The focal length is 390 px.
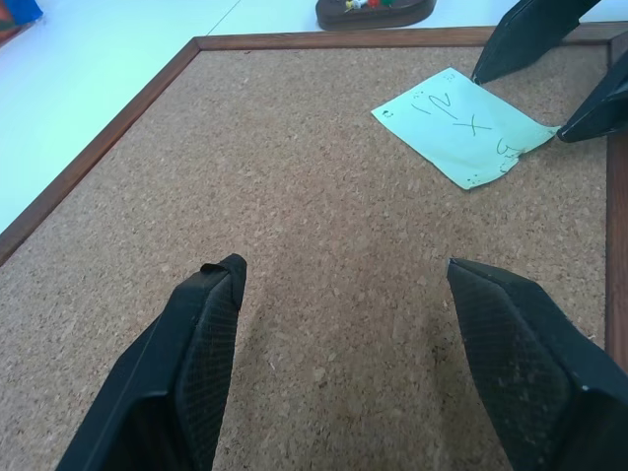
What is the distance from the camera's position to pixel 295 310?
142 mm

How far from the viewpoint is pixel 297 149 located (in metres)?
0.197

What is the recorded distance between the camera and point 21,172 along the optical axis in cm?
26.4

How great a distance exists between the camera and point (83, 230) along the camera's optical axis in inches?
7.84

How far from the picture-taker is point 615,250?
128 mm

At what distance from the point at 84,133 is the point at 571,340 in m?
0.311

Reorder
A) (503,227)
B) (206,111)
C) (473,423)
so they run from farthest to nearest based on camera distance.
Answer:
(206,111) > (503,227) > (473,423)

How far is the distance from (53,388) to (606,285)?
19.8 centimetres

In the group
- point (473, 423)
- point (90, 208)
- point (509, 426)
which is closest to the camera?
point (509, 426)

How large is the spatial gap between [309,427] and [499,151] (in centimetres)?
13.4

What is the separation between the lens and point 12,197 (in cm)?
24.7

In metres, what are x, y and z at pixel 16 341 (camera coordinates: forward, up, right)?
(0.165, -0.045, -0.128)

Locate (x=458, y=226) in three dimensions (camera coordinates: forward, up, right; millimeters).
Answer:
(148, 4, 55)

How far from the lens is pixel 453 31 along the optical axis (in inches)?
8.88

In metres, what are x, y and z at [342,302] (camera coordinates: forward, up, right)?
(0.140, -0.024, 0.010)

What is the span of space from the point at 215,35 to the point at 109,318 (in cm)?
23.5

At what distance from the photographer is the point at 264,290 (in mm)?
151

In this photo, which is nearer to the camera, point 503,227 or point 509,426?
point 509,426

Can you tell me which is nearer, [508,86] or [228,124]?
[508,86]

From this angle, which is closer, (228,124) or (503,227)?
(503,227)

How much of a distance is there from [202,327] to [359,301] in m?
0.076

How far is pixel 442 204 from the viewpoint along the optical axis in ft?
0.513

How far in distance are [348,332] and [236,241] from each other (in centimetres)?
6.6
